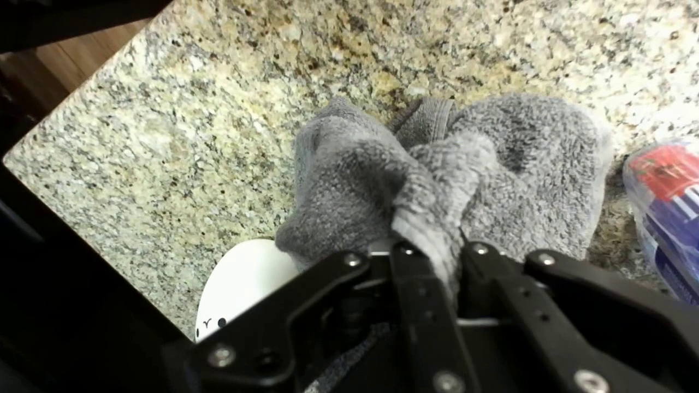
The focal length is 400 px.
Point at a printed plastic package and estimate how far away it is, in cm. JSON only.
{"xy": [664, 218], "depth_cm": 31.0}
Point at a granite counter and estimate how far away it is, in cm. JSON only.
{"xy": [218, 137], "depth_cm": 43.1}
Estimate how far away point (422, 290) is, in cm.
10.0
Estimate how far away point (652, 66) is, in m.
0.329
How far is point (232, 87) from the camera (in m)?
0.400
